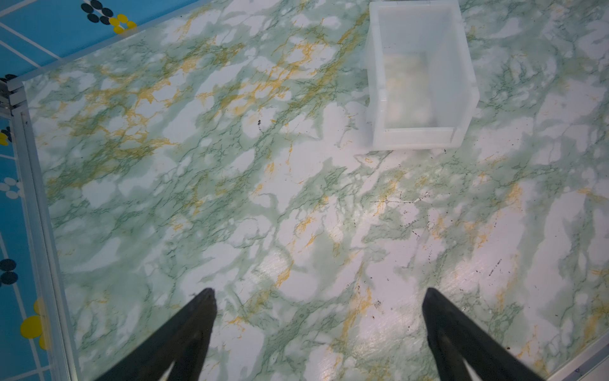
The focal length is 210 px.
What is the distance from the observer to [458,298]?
0.276 m

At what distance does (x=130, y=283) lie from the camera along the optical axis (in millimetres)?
284

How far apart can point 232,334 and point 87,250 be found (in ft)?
0.759

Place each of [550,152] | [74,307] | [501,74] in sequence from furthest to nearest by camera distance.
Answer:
[501,74] > [550,152] > [74,307]

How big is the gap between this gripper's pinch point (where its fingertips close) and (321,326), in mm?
216

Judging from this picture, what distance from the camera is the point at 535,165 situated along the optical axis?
0.314 m

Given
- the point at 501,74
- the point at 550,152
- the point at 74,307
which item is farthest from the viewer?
the point at 501,74

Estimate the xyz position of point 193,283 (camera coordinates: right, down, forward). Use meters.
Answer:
(-0.164, 0.132, 0.283)

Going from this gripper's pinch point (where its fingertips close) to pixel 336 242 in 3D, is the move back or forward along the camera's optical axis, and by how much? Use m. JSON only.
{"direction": "forward", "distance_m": 0.199}

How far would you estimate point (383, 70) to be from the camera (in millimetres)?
264

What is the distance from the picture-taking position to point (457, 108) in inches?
11.10

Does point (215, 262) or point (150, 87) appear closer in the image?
point (215, 262)

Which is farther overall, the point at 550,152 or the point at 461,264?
the point at 550,152

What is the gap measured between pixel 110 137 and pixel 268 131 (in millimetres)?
249

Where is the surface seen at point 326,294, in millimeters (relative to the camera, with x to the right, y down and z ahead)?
(13, 143, 278)

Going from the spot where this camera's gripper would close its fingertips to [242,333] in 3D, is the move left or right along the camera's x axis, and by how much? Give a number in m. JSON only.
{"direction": "left", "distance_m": 0.093}

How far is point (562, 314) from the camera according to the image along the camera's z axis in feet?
0.886

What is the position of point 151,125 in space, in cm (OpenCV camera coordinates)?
(-26.2, -7.7, 33.7)

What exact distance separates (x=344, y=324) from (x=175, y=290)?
0.741 feet

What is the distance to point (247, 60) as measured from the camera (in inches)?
14.24

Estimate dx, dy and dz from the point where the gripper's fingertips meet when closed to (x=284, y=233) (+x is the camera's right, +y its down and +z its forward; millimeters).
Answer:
(-44, 22, 202)

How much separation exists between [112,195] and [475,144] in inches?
21.44

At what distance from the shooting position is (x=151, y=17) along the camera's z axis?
1.331 feet

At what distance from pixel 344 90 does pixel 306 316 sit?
312mm

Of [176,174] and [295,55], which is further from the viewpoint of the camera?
[295,55]

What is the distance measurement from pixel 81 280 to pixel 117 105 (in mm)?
246

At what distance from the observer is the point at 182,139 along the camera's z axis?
0.330 m
